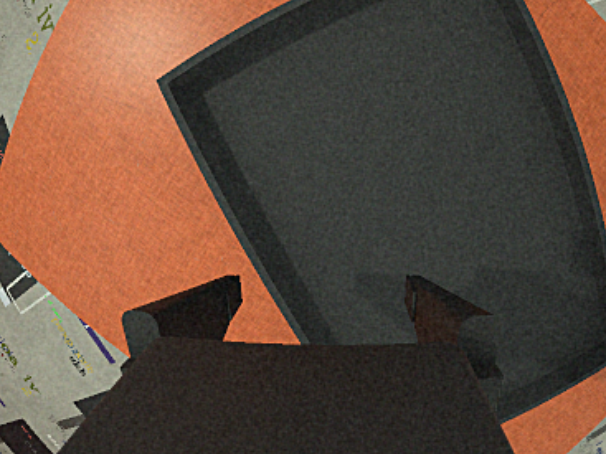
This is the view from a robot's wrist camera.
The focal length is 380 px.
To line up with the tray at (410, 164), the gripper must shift right.
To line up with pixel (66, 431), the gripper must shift left.
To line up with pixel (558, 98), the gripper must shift right.
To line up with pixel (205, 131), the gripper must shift left.
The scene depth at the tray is 8.6 inches.
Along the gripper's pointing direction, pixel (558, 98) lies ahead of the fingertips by 2.1 inches.
